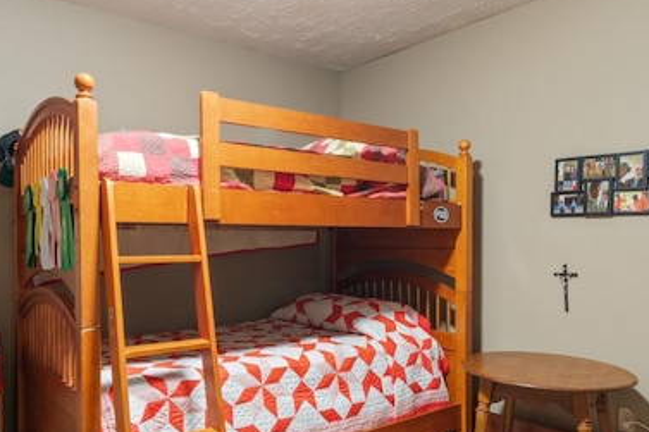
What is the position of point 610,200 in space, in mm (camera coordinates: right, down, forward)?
(1295, -63, 2652)

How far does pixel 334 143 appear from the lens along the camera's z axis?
2461 millimetres

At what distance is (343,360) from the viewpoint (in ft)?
8.12

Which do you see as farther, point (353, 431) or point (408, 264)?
point (408, 264)

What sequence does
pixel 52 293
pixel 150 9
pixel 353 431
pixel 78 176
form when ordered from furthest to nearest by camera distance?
pixel 150 9
pixel 353 431
pixel 52 293
pixel 78 176

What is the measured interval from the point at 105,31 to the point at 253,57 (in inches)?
38.8

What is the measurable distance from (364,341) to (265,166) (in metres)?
1.09

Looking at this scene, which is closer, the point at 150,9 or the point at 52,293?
the point at 52,293

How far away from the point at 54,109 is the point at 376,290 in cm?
231

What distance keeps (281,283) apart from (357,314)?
31.5 inches

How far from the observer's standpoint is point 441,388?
289cm

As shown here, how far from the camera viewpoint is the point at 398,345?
9.02 ft

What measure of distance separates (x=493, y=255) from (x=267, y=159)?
1.58 metres

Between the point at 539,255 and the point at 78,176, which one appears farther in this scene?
the point at 539,255

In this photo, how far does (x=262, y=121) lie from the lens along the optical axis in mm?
2093

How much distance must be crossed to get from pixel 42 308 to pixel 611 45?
2798 millimetres

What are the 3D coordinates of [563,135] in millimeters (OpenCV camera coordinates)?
(1167, -392, 2853)

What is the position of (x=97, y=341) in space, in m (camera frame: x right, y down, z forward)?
(-0.73, 0.40, 1.66)

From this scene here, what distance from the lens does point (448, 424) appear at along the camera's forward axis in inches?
113

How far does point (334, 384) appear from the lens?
2.40m

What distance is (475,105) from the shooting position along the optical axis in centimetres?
323

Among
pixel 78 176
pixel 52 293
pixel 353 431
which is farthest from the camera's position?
pixel 353 431

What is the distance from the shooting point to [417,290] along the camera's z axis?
3.30 m
